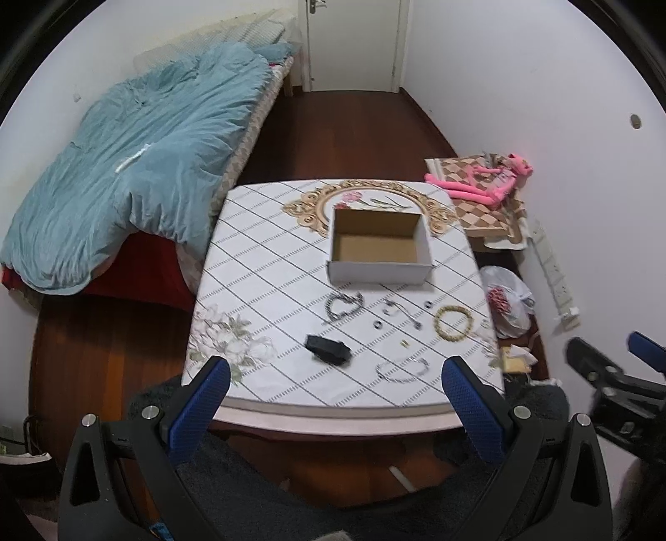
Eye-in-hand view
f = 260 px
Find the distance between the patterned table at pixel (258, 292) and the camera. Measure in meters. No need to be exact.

Measured from the camera, the patterned table at pixel (258, 292) is 0.46 meters away.

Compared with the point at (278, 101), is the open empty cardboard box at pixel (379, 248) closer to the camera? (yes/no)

Yes.

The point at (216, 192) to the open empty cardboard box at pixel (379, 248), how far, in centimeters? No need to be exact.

The real-world distance between the point at (216, 192) and the open empty cardboard box at pixel (379, 248) is approximately 43 centimeters.

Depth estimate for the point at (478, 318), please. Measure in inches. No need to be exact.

The point at (478, 318) has a depth from the camera of 17 inches.

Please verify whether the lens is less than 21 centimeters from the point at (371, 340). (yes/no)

No.

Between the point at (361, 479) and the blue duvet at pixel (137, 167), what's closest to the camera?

Looking at the point at (361, 479) and the blue duvet at pixel (137, 167), the camera sits closer to the blue duvet at pixel (137, 167).

